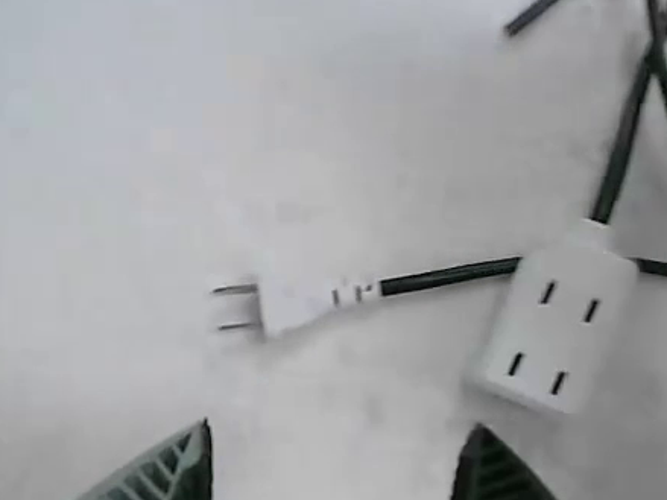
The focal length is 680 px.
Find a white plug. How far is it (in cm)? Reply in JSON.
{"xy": [543, 359], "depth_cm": 20.9}
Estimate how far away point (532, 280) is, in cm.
21.3
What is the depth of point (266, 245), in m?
0.233
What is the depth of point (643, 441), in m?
0.200
